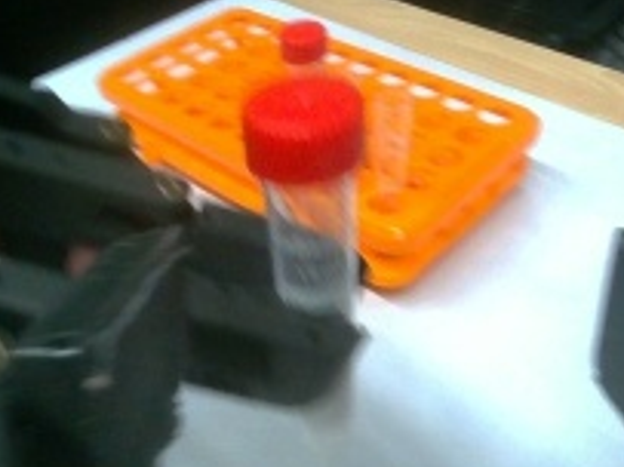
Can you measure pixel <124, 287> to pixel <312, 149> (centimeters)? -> ~4.0 cm
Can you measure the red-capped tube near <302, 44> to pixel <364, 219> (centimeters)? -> ~7.9 cm
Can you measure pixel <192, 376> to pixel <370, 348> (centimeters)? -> ~17.8 cm
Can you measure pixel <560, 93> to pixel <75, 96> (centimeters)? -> ~35.6 cm
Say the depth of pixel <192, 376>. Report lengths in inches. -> Looks like 5.2 in.
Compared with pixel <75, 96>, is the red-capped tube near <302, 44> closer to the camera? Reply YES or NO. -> YES
